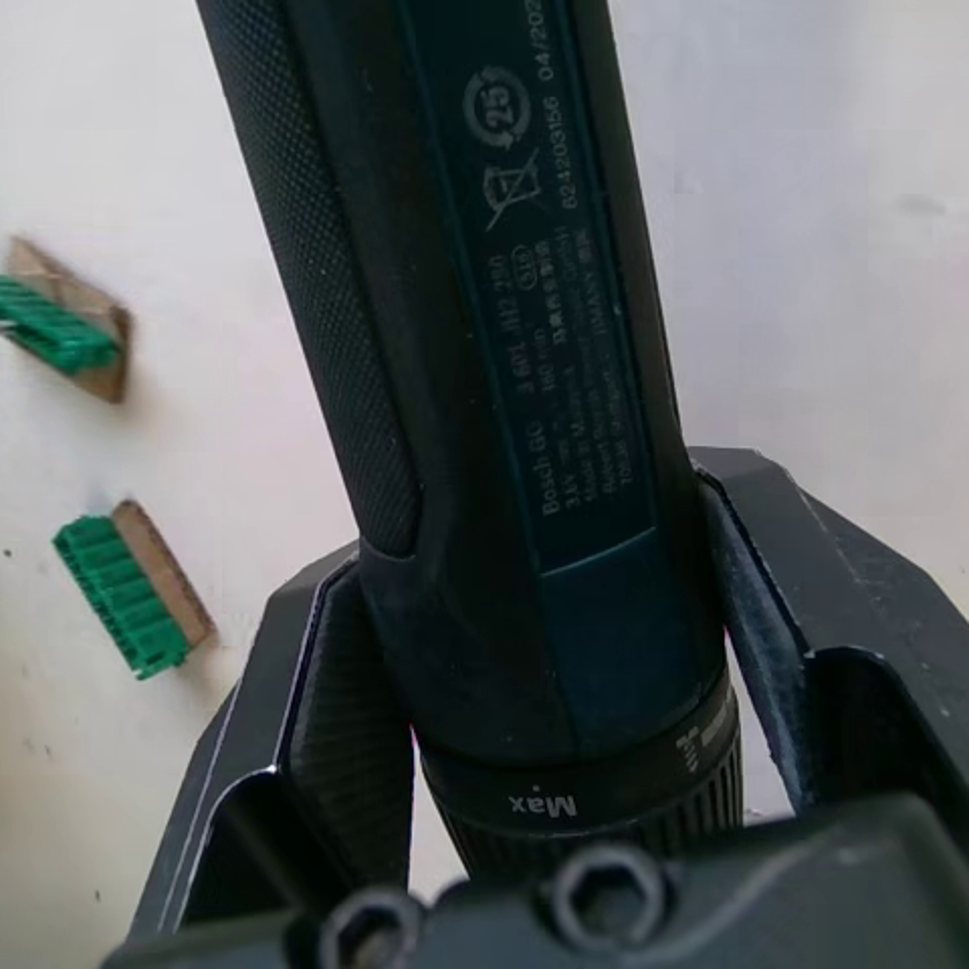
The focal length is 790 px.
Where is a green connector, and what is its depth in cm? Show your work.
Position in the image: (97, 556)
Endpoints: (75, 522), (167, 666)
Size in pixels = √((167 - 75)² + (666 - 522)²) = 171 px
Actual size ≈ 4.6 cm
Distance = focal length × actual size / size in pixels = 790 × 4.6 / 171 = 21.3 cm
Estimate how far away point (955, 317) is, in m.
0.12
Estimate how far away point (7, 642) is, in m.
0.24
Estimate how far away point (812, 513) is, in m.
0.07
